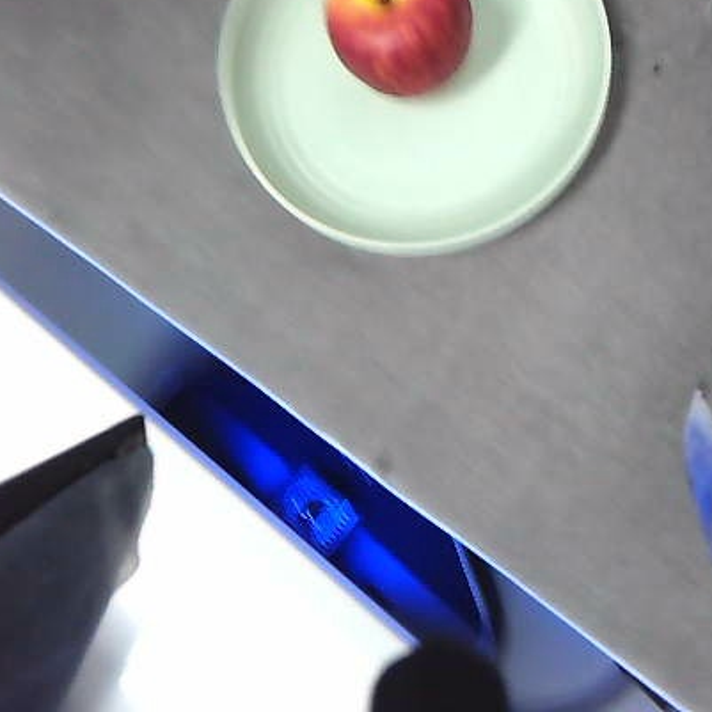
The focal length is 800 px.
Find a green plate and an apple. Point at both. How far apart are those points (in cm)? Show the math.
Green plate: pixel (437, 171), depth ≈ 41.9 cm
Apple: pixel (398, 6), depth ≈ 36.6 cm
Offset across the image ≈ 7.0 cm
Depth offset = 41.9 - 36.6 = 5.3 cm
Distance = √(offset across the image² + depth offset²) = √(7.0² + 5.3²) = 8.8 cm
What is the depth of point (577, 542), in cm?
38.6
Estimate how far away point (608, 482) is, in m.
0.390
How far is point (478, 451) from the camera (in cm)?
39.9
